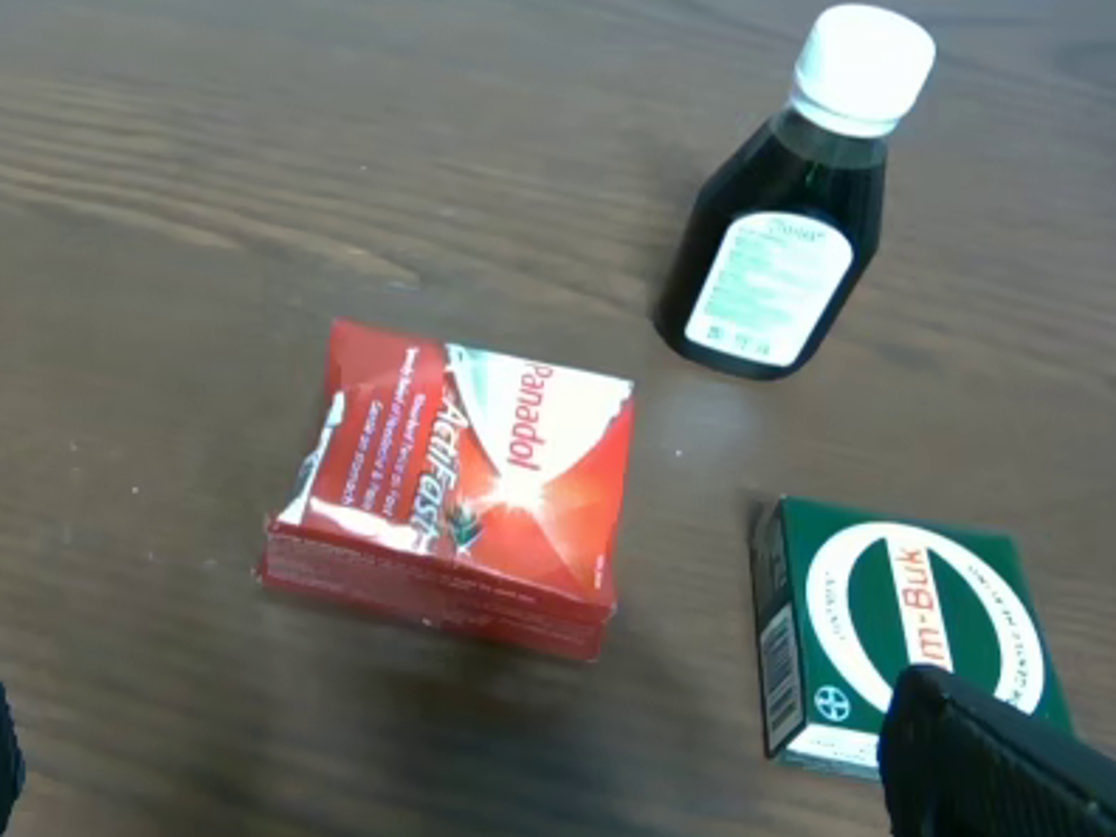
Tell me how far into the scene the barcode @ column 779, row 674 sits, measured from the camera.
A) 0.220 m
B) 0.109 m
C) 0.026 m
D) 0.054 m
A)
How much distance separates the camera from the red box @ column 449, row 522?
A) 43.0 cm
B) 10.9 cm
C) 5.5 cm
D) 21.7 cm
D)
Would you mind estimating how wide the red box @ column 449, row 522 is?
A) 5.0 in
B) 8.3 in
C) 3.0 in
C)
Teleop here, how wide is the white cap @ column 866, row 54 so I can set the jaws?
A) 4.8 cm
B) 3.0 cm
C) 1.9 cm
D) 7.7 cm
B)
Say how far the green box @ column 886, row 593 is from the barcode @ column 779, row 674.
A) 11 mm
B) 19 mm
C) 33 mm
C)
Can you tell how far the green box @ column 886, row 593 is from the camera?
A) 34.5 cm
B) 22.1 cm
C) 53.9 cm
B)
